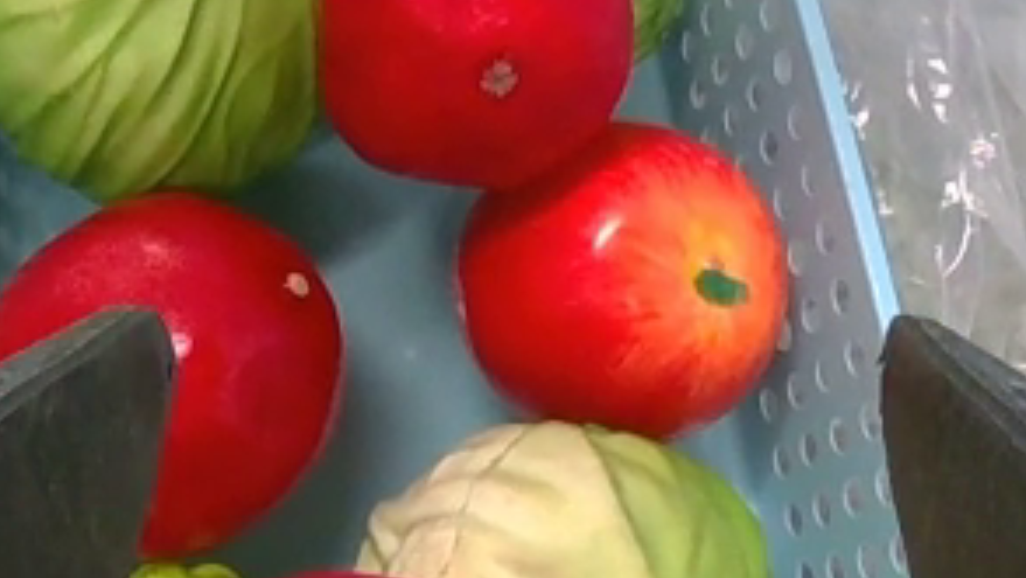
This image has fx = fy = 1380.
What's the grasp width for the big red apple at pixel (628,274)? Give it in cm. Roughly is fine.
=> The big red apple at pixel (628,274): about 8 cm.
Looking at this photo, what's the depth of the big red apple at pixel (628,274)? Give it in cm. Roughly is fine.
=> About 30 cm.
